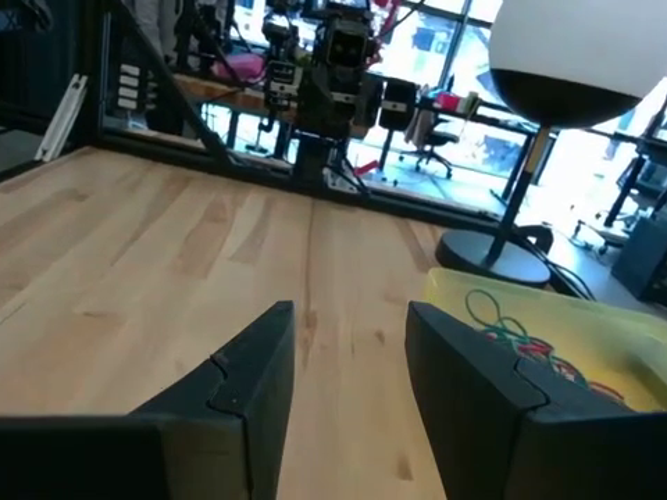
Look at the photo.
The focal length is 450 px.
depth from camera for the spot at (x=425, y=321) 9.4 cm
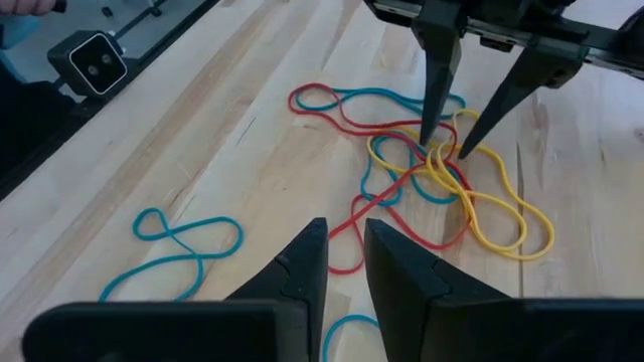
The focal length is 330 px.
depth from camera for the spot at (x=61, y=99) 31.6 cm
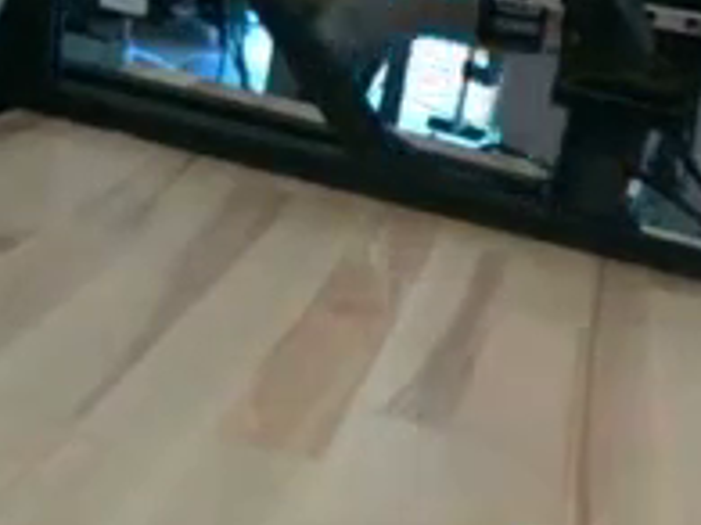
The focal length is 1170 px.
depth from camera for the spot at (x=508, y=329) 60.2 cm
